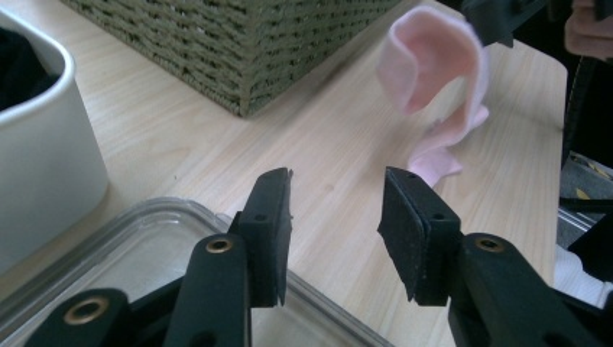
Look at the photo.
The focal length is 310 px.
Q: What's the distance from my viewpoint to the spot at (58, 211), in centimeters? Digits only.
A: 13.8
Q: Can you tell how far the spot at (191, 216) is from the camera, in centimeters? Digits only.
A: 16.9
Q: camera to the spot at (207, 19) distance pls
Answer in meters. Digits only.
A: 0.185
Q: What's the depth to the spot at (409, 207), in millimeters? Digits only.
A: 78
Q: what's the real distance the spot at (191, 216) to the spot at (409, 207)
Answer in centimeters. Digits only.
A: 12.7
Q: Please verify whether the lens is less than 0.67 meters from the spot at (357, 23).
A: Yes
